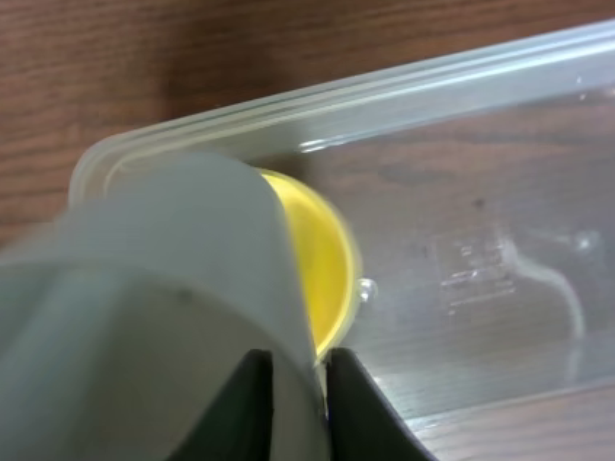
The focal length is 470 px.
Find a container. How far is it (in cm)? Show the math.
Pixel: (528, 163)
Endpoints: (402, 67), (481, 404)
Apparent span = √((481 - 402)² + (404 - 67)²) = 346 px
Physical span ≈ 18.7 cm
Distance from the camera = focal length · physical span / apparent span = 470 · 18.7 / 346 = 25.4 cm
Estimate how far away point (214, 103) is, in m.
0.248
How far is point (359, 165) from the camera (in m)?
0.249
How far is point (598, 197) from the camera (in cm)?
25.0
